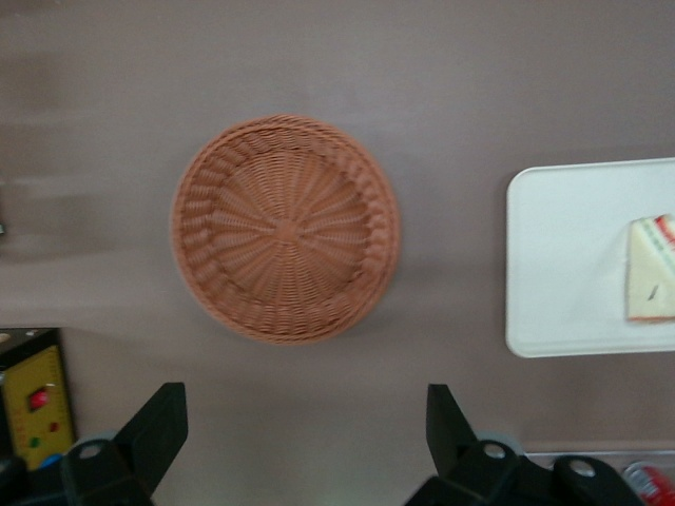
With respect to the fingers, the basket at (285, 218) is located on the left.
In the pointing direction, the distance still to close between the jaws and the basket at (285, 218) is 404 mm.
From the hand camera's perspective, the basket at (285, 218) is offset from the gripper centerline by 40 mm up.
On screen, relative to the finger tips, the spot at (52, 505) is lower.
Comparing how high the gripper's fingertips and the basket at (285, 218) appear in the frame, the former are lower.
